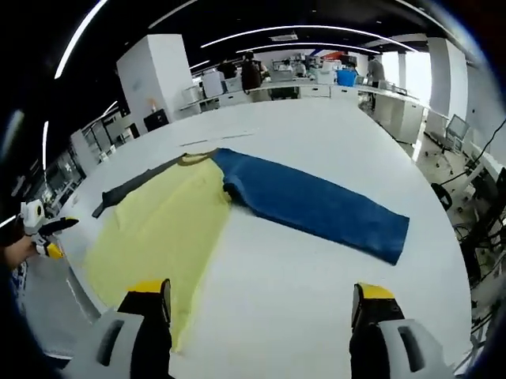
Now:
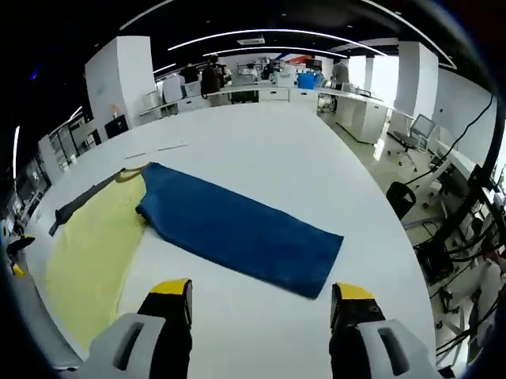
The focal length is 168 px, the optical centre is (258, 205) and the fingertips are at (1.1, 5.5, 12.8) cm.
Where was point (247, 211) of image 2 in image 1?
[331, 193]
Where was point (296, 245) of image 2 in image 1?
[375, 223]
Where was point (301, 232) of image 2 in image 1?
[377, 212]
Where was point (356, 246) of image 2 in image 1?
[413, 233]
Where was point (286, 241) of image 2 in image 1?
[367, 218]
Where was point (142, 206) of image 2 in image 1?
[234, 184]
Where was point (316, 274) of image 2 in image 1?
[393, 245]
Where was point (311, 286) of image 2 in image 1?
[391, 254]
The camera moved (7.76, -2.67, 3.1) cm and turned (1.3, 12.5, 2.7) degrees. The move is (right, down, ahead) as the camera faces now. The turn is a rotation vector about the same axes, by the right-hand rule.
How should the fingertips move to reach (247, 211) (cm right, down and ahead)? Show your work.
Match in image 1: (331, 193)
Lens distortion: too large to triangulate
Estimated depth: about 24.1 cm
Right of the camera = (x - centre x) * depth / focal length = (247 - 258) * 24.1 / 168 = -1.6 cm
Down from the camera = (y - centre y) * depth / focal length = (211 - 205) * 24.1 / 168 = 0.9 cm
From the fingertips = (right, down, depth) - fingertips = (-1.6, 0.9, 24.1) - (1.1, 5.5, 12.8) = (-2.7, -4.6, 11.3) cm
Between the fingers? no
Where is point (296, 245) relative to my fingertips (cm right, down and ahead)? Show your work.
Match in image 1: (375, 223)
Lens distortion: too large to triangulate
Estimated depth: about 19.7 cm
Right of the camera: about 4.6 cm
Down from the camera: about 5.0 cm
From the fingertips = (right, down, depth) - fingertips = (4.6, 5.0, 19.7) - (1.1, 5.5, 12.8) = (3.5, -0.5, 6.9) cm
Between the fingers? no
